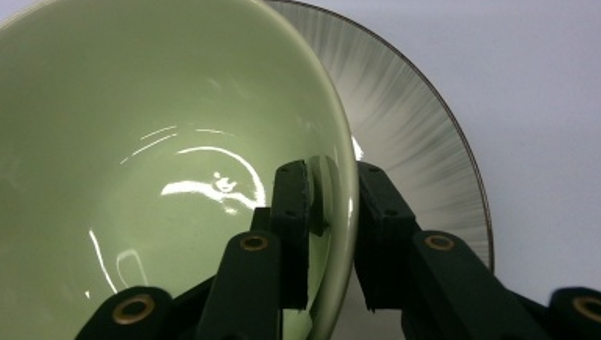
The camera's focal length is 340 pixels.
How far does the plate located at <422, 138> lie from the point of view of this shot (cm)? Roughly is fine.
11 cm
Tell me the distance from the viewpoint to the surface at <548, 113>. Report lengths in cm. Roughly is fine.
12 cm
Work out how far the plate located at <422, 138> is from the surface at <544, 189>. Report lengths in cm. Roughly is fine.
5 cm
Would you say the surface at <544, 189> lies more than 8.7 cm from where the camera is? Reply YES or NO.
YES
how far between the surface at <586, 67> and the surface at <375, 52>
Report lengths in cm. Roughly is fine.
8 cm
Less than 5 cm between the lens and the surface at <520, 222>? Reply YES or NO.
NO
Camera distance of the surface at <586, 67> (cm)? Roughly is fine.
13 cm
